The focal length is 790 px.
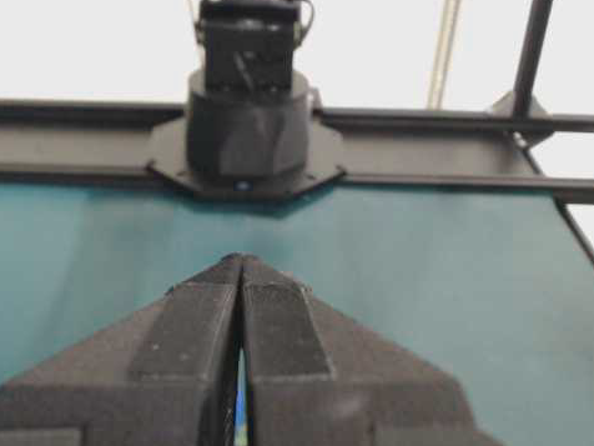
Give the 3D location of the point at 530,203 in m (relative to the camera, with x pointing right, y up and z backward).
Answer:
(0.226, 0.019, -0.782)

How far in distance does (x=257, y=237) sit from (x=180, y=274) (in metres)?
0.087

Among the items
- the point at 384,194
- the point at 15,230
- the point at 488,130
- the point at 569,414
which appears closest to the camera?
the point at 569,414

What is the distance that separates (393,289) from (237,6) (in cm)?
26.5

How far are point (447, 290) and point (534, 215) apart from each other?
161 millimetres

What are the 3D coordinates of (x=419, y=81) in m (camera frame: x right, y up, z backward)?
(0.222, 0.255, -1.456)

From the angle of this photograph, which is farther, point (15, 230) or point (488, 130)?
point (488, 130)

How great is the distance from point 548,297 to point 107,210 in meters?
0.400

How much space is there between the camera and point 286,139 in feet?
2.463

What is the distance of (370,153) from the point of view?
87.2 cm

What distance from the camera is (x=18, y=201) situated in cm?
75.4

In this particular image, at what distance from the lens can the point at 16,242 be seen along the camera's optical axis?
2.276ft

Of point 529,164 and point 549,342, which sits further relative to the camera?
point 529,164

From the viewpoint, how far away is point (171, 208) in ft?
2.474

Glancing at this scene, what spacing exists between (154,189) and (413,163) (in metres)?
0.276

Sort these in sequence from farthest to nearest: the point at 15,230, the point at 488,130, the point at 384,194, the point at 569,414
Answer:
the point at 488,130 → the point at 384,194 → the point at 15,230 → the point at 569,414

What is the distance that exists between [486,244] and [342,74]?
0.776m

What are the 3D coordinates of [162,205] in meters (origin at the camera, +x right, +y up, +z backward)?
(-0.129, 0.017, -0.759)

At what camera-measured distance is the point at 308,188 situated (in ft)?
2.523

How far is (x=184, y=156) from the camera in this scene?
80.3 centimetres

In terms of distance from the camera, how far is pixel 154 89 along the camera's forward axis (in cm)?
138.2

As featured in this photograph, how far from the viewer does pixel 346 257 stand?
0.687 metres

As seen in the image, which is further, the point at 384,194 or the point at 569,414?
the point at 384,194
